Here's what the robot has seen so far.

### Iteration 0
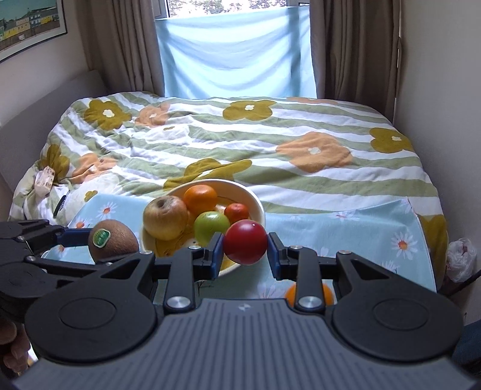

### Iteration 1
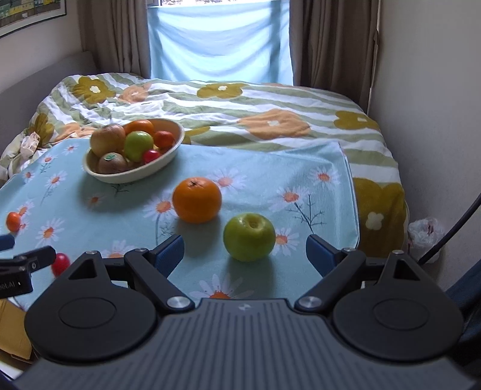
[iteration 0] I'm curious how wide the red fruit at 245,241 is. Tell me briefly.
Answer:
Side to side, the width of the red fruit at 245,241 is about 1.1 in.

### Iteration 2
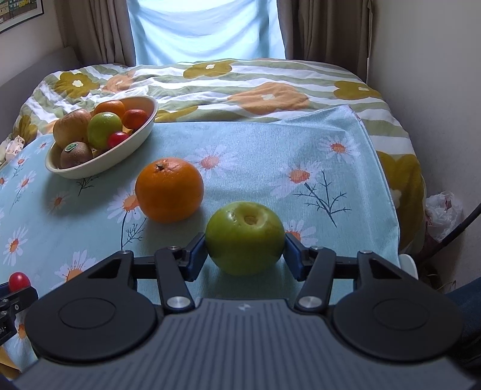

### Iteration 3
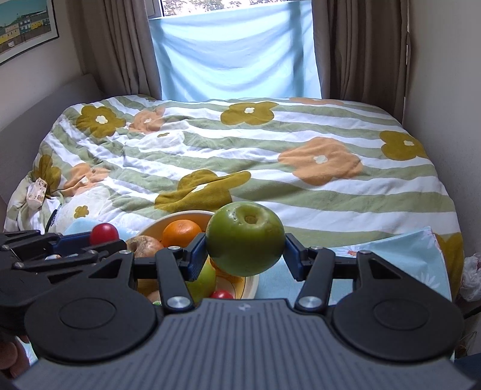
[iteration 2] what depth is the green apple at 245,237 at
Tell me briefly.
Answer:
The green apple at 245,237 is at a depth of 4.7 in.
